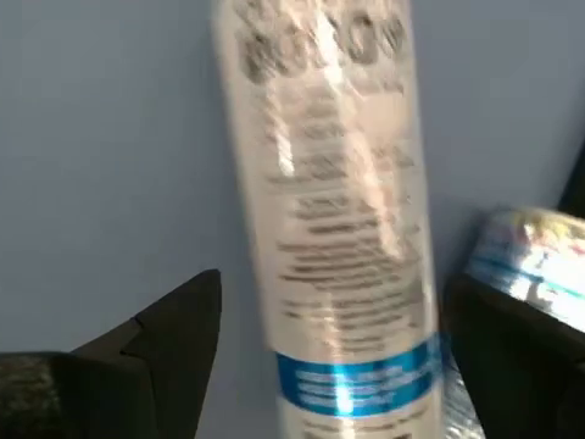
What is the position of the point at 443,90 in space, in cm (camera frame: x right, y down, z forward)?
(6.0, -5.1, 15.5)

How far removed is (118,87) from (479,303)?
12.1cm

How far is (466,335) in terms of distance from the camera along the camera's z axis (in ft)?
0.29

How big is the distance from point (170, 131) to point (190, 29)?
34mm

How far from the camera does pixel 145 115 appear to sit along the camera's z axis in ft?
0.42

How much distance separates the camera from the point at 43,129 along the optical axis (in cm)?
12.2

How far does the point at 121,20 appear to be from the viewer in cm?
12.4

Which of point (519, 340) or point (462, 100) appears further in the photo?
point (462, 100)

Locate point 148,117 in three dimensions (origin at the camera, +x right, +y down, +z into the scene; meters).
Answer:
(-0.047, -0.033, 0.130)

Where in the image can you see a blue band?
(362, 381)

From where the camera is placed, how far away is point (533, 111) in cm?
16.9

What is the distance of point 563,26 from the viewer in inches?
6.56

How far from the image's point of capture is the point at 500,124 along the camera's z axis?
0.541 feet

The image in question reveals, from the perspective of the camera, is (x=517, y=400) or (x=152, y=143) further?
(x=152, y=143)

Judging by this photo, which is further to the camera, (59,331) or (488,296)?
(59,331)

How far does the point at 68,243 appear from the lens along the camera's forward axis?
128mm

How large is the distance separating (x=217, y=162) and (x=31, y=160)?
0.06 m

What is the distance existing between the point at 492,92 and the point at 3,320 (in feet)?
0.65
